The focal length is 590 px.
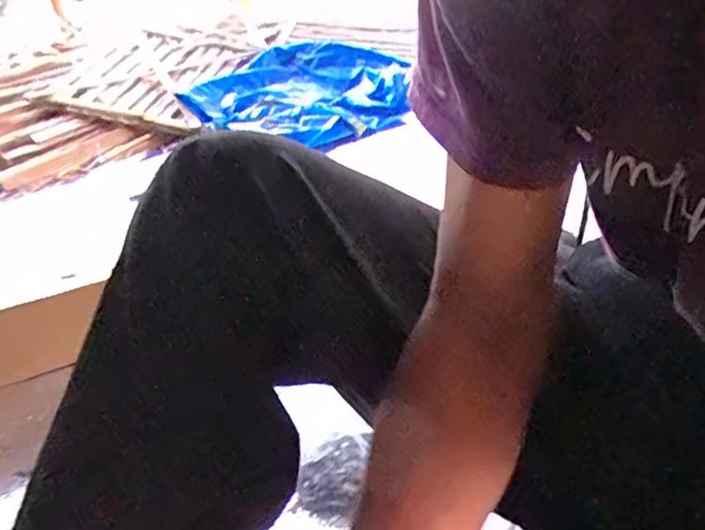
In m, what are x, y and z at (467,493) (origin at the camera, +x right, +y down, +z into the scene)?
(0.057, 0.112, 0.291)

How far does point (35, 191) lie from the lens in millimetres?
1335

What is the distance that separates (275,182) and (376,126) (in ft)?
2.902

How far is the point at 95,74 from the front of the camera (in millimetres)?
1570

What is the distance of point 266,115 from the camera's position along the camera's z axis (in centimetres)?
139.0

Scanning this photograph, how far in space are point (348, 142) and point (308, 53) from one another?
0.466 m

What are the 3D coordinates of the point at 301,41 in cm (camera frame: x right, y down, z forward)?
(-13.9, -61.1, 161.8)

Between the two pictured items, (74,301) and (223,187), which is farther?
(74,301)

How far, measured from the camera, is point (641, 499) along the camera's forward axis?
38.7 centimetres

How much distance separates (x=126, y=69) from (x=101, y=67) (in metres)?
0.112

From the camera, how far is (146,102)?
1483mm

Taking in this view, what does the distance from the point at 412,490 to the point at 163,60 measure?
61.32 inches

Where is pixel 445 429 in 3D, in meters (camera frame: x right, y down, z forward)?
(0.047, 0.083, 0.297)

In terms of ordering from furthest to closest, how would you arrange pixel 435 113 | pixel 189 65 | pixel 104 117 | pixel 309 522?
pixel 189 65 → pixel 104 117 → pixel 309 522 → pixel 435 113

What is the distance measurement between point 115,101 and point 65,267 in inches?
18.78

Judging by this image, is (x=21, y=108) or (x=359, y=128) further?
(x=21, y=108)

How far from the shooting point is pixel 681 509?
0.375 m

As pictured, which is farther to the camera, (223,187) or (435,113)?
(223,187)

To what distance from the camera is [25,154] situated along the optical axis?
4.631 ft

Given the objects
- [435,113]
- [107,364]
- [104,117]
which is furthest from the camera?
[104,117]

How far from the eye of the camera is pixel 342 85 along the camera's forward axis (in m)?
1.458

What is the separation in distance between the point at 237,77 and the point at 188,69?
0.632ft

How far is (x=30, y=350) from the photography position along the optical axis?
2.250 ft
